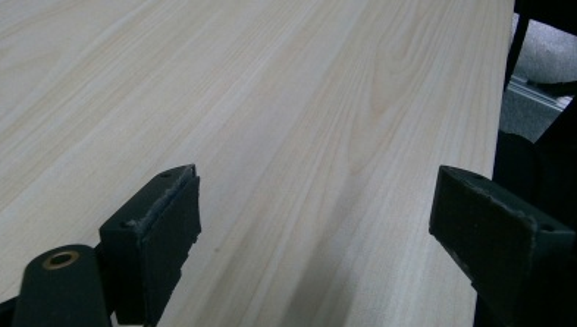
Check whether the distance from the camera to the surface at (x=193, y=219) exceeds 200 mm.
no
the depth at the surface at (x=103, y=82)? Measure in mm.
162 mm
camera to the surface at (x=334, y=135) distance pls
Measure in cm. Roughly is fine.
17 cm
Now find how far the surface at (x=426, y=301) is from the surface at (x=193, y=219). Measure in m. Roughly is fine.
0.10 m
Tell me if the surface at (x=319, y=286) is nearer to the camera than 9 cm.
no
